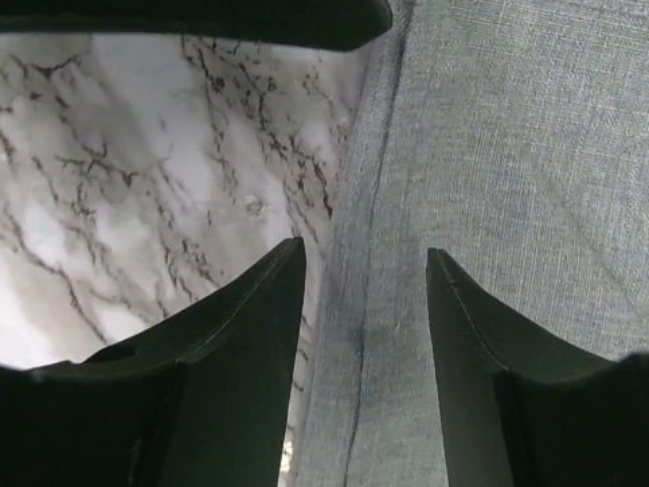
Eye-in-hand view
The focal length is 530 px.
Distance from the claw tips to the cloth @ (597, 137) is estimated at 8.9 cm.
